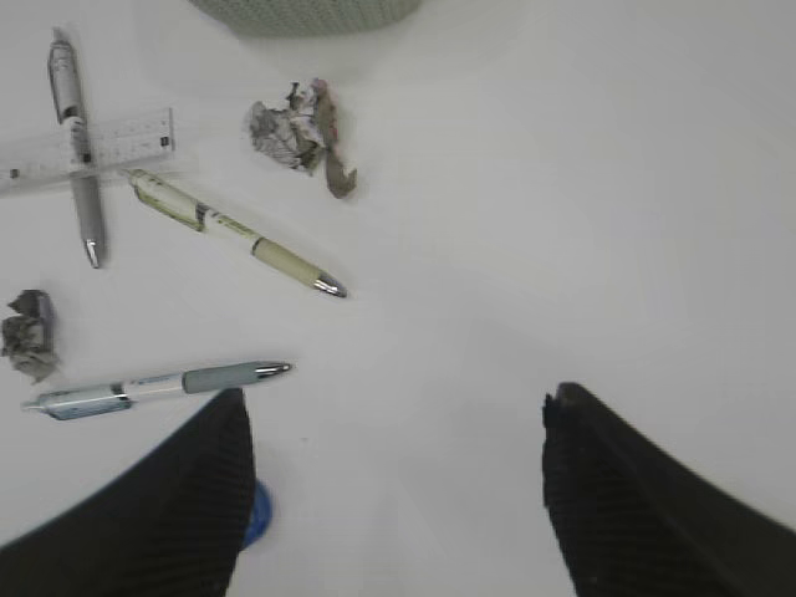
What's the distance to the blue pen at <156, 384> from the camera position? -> 31.9 cm
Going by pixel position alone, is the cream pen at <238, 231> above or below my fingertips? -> above
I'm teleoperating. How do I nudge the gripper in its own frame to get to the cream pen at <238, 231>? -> 8.0 cm to the left, 4.0 cm down and 20.8 cm forward
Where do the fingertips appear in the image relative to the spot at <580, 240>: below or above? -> below
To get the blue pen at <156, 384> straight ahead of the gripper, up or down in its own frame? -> down
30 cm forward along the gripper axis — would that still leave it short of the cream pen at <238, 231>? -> no
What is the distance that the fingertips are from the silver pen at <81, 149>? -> 30.0 cm
